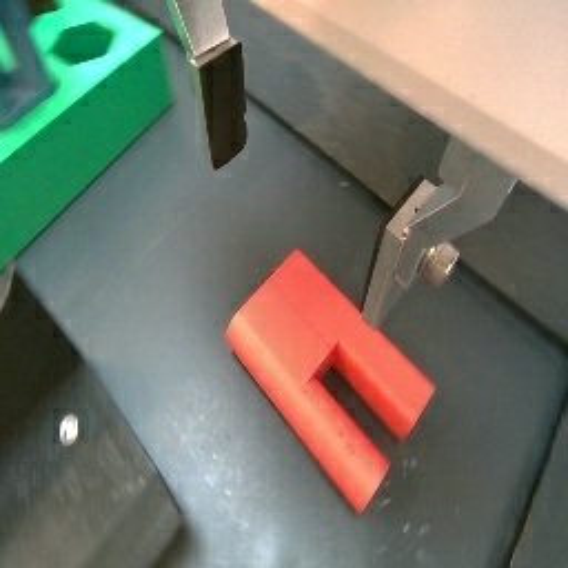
(1) please estimate depth for pixel (418, 338)
(Unit: centimeters) No need to be exact. Reply in plain English.
Solution: 22 cm or so.
(2) Estimate how far from the lens pixel (118, 402) is. (Unit: centimeters) No need to be exact. Reply in plain English.
Solution: I'd estimate 20 cm.
(3) Pixel (551, 380) vs pixel (147, 47): is the first one farther from the camera?
Solution: No.
(4) Can you tell me whether pixel (509, 511) or pixel (435, 180) is closer to the camera? Reply in plain English.
Solution: It looks like pixel (509, 511) is nearer.
(5) What's the z-distance of pixel (469, 380) from the camera in centimeters? No need to be exact. Reply in plain English.
Solution: Its depth is about 21 cm.
(6) Can you estimate how far pixel (118, 402) is from pixel (551, 380) in centimeters? No need to be exact. Reply in plain English.
Solution: Close to 26 cm.
